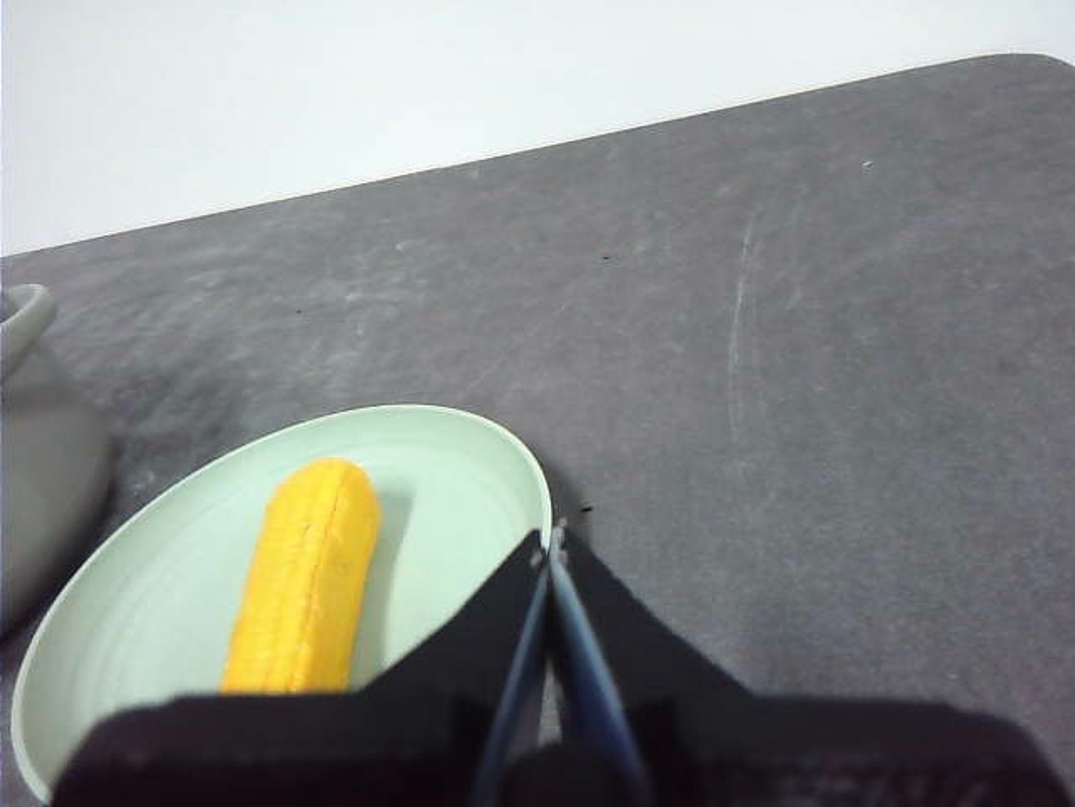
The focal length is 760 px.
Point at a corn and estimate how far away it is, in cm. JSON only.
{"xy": [296, 626], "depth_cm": 24.2}
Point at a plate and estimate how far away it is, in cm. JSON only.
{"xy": [136, 631], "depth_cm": 30.5}
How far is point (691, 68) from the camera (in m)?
0.71
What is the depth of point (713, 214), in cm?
52.8
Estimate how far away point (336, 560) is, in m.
0.27
